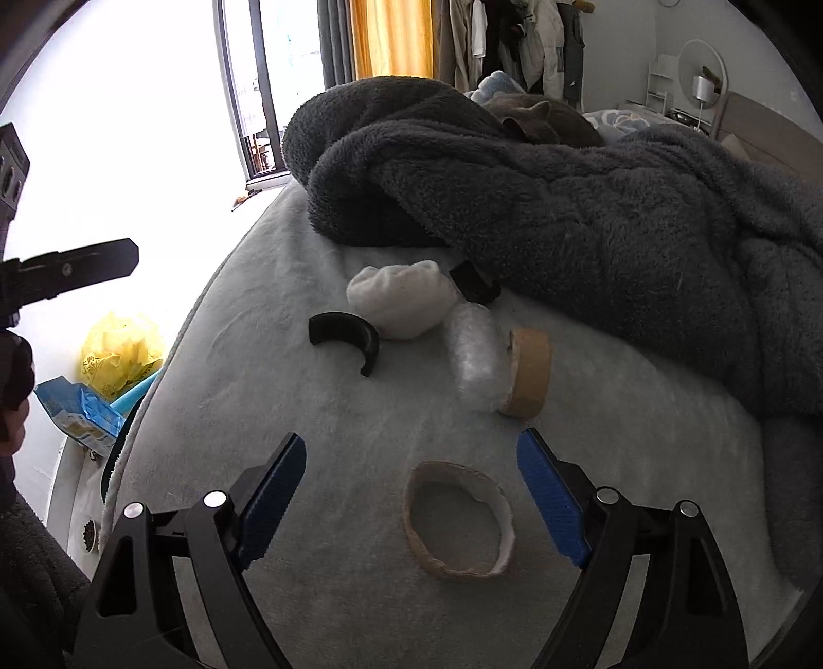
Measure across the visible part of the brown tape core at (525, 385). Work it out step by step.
Actual size ≈ 4.6 cm
Edge pixels: (521, 419), (534, 328)
Apparent size = √((534 - 521)² + (419 - 328)²) = 92 px
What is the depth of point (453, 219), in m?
0.218
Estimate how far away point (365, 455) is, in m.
0.148
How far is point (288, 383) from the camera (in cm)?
17.9
